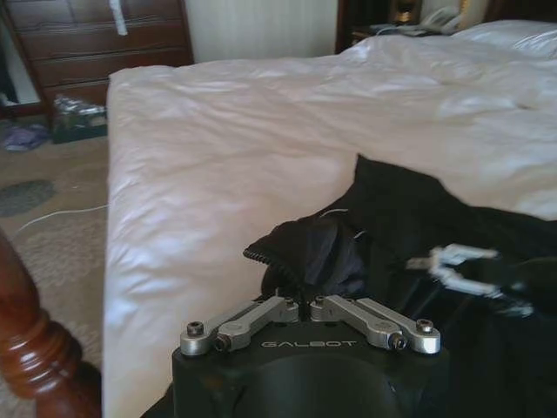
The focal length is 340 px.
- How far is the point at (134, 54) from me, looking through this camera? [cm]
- Approx. 256 centimeters.
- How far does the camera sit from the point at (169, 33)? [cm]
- Approx. 258 centimeters.
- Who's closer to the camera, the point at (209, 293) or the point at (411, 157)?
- The point at (209, 293).
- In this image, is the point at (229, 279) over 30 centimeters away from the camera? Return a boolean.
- True
